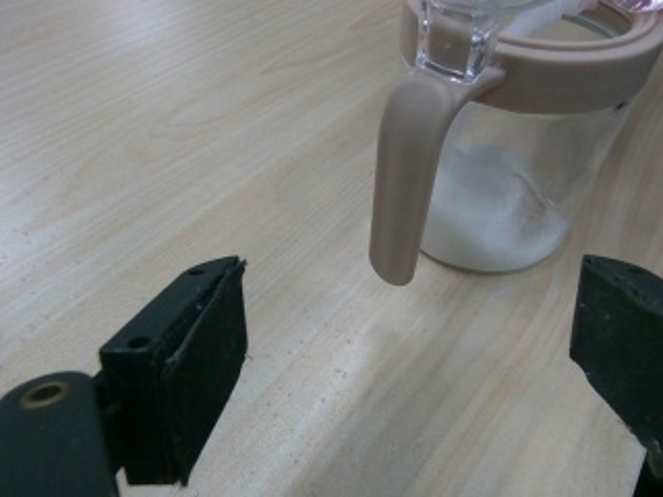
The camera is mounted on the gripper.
Of the pair pixel (328, 456) and pixel (251, 23), the one farther out is pixel (251, 23).
Pixel (54, 59) lies at roughly 0.311 metres from the camera.
The camera is separated from pixel (289, 286) by 0.183 metres.
Pixel (289, 286) and pixel (164, 353) sit about 0.114 metres from each other.
